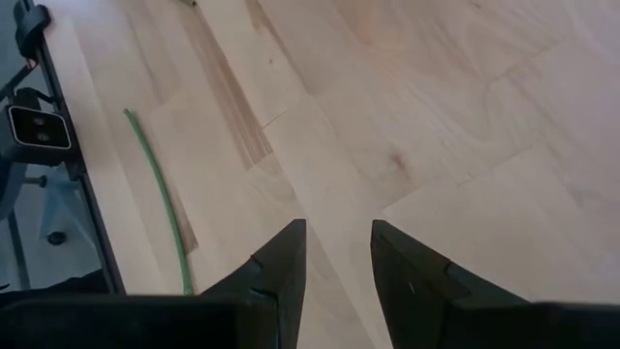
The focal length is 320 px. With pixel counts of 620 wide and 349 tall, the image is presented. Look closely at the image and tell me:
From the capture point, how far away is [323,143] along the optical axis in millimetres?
220

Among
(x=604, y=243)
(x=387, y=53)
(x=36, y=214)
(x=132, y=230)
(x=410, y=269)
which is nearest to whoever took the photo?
(x=410, y=269)

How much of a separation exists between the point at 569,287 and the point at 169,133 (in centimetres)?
29.8

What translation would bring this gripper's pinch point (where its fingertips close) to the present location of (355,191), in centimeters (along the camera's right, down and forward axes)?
(1.9, -0.8, 9.9)

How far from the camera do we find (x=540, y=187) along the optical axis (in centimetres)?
17.2

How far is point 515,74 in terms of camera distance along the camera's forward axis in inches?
7.12

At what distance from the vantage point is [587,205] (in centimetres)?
16.4

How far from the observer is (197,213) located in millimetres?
253

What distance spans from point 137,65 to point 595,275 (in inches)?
14.70

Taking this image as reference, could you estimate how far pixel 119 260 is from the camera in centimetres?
28.0

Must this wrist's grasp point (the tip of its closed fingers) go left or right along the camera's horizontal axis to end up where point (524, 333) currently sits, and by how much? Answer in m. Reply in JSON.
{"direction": "right", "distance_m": 0.017}

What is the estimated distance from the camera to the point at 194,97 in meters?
0.265

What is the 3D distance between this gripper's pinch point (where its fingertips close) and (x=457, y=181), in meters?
0.111

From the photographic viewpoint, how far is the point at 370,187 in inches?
8.07

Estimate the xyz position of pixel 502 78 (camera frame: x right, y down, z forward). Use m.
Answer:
(0.113, -0.058, 0.183)

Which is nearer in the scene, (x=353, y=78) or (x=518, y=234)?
(x=518, y=234)

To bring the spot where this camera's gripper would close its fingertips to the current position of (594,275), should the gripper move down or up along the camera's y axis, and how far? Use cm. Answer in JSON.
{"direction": "down", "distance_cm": 3.3}

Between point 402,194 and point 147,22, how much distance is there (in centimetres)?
28.2

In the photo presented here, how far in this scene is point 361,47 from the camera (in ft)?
0.709

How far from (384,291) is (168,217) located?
8.87 inches

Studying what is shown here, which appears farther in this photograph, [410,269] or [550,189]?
[550,189]

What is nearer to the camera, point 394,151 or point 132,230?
point 394,151

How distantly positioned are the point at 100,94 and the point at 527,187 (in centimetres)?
36.9

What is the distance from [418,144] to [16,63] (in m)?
0.459

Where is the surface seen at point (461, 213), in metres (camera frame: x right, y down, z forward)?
(0.089, 0.022, 0.185)

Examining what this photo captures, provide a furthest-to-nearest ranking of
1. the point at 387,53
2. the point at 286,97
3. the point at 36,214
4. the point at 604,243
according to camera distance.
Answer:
the point at 36,214, the point at 286,97, the point at 387,53, the point at 604,243

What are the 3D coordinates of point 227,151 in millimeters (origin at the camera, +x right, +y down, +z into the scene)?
(-67, -19, 248)
